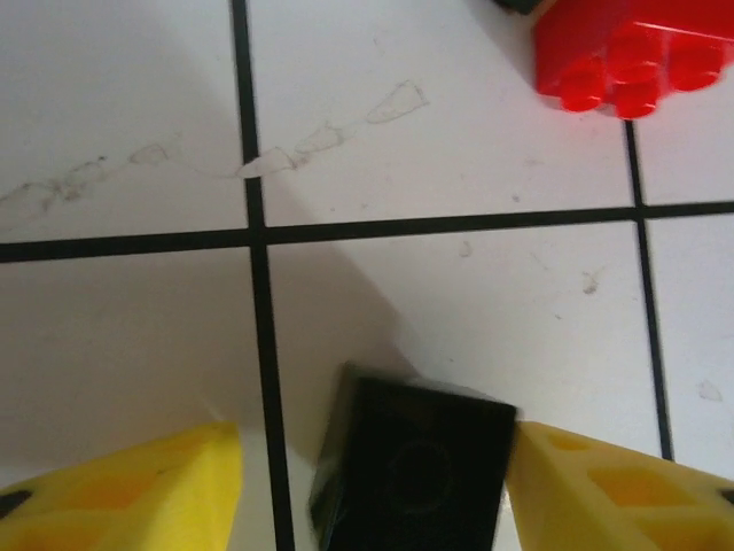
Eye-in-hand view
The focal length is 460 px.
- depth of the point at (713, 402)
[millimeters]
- 122 mm.
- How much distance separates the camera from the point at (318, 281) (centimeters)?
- 10.0 cm.
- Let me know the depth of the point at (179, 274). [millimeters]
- 94 mm.
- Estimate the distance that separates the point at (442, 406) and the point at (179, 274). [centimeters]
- 5.9 cm.
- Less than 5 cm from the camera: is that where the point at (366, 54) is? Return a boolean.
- False
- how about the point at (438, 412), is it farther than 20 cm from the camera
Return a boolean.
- False
